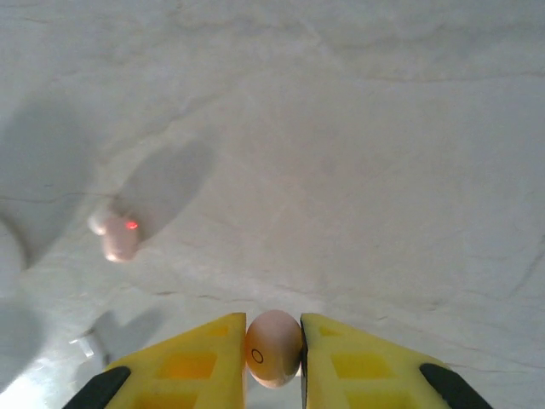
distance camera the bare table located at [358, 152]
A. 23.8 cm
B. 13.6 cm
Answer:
B. 13.6 cm
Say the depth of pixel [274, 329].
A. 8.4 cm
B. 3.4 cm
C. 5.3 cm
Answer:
A. 8.4 cm
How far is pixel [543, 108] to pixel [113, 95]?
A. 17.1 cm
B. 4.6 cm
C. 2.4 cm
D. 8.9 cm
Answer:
A. 17.1 cm
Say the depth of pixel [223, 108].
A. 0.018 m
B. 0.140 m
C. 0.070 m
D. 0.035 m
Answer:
B. 0.140 m
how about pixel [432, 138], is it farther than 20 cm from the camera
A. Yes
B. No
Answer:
B. No
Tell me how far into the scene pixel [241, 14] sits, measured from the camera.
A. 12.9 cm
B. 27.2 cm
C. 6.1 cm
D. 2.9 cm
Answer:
A. 12.9 cm
